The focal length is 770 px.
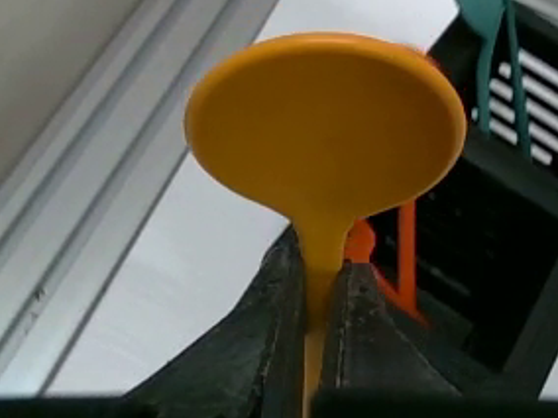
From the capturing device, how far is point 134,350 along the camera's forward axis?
38.1cm

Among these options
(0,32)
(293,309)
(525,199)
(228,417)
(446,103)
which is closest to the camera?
(228,417)

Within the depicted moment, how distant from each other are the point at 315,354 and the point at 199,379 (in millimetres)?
52

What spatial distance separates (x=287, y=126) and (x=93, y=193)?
0.350 m

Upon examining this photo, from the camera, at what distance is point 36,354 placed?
1.255ft

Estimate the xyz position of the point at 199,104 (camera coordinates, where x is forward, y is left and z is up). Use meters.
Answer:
(0.103, 0.010, 0.014)

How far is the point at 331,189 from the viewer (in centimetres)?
11.4

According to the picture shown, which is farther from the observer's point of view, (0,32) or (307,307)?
(0,32)

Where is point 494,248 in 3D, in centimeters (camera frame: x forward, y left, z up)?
(33.5, -9.5, -1.7)

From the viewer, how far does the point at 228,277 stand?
40.8 cm

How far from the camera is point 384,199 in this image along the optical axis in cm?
11.4

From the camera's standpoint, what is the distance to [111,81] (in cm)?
48.3

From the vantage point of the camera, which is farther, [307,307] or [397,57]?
[307,307]

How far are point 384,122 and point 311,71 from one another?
1.3 cm

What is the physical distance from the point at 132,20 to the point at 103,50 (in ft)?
0.090

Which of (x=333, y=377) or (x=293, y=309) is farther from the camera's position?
(x=293, y=309)

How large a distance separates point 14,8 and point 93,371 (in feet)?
0.610

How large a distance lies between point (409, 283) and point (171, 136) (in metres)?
0.200

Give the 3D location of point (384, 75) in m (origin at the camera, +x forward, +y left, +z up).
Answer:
(0.095, -0.013, 0.017)

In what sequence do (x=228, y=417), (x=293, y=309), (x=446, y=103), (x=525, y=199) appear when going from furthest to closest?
(x=525, y=199)
(x=293, y=309)
(x=446, y=103)
(x=228, y=417)

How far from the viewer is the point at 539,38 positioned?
0.354 metres

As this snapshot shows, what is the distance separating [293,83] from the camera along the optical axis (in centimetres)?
9.8

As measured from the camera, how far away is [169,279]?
403mm
